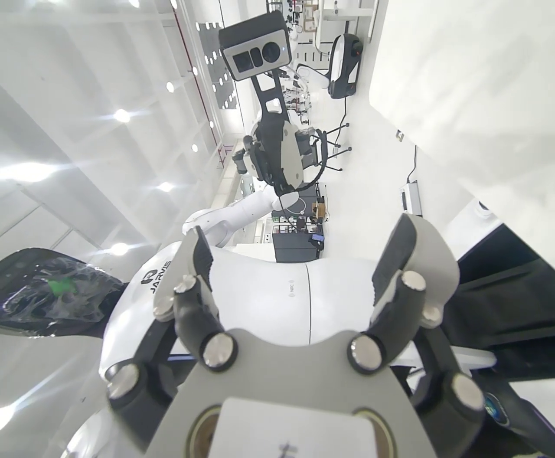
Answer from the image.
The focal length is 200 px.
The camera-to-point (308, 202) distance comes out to 5180 mm.
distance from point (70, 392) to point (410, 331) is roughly 6342 mm
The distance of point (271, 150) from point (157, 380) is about 197 mm.
